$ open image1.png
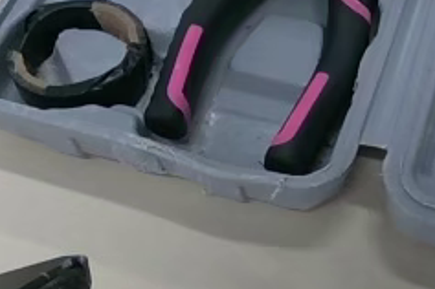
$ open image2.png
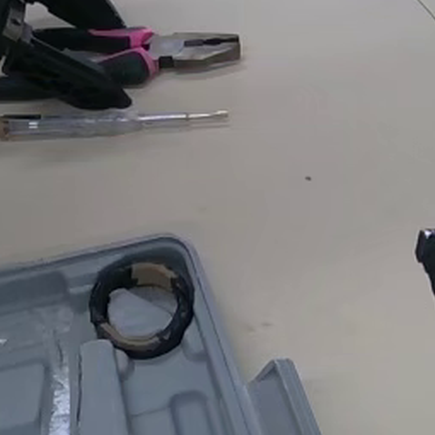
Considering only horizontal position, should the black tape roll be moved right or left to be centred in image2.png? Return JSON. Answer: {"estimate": "right"}
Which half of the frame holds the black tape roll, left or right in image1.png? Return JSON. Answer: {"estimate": "left"}
